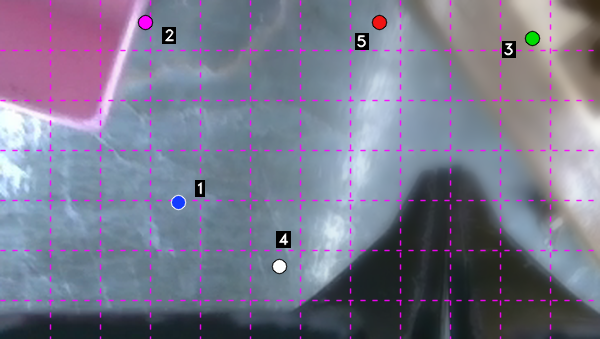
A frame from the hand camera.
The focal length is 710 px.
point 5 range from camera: 224 millimetres
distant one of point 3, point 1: point 1
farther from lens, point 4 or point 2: point 4
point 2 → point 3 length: 115 millimetres
